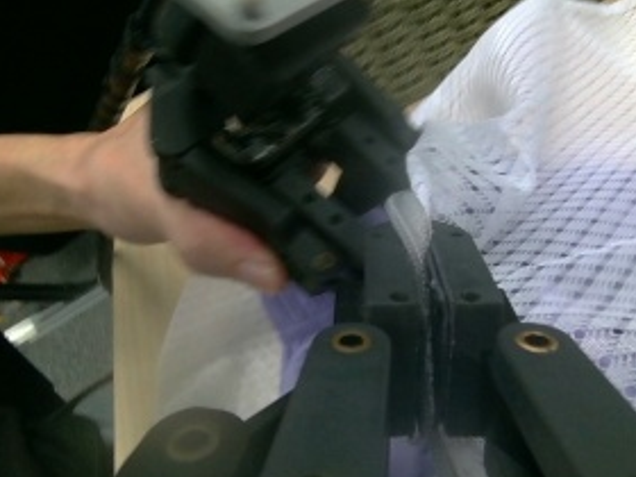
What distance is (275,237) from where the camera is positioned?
0.145 metres

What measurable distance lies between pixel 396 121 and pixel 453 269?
3.50 inches

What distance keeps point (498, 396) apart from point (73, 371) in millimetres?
1516

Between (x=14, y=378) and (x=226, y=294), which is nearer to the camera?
(x=226, y=294)

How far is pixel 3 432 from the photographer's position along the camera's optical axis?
0.327 m

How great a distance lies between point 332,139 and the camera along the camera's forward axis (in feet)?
0.537

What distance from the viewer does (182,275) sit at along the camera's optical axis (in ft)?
1.059

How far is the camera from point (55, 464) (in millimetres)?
309

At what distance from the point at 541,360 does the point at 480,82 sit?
185mm

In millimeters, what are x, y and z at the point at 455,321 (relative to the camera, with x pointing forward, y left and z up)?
(75, -21, -13)

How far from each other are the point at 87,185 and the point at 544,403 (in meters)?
0.193

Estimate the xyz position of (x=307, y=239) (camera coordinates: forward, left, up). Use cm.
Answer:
(14.6, 0.2, 0.0)

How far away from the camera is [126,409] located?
0.269m

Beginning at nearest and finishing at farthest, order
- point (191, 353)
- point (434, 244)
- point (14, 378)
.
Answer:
point (434, 244) → point (191, 353) → point (14, 378)

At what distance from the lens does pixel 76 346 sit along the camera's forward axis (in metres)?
1.448

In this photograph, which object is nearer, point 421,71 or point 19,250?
point 421,71

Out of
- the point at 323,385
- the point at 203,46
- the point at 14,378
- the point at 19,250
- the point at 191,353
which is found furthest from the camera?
the point at 19,250

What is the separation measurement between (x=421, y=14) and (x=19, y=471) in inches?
14.21

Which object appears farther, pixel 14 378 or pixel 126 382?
pixel 14 378

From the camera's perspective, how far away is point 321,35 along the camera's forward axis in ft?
0.405

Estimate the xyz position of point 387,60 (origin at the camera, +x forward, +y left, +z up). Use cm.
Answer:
(32.1, -4.6, 11.8)

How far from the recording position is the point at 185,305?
0.980 ft

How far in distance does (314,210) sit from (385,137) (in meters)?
0.039
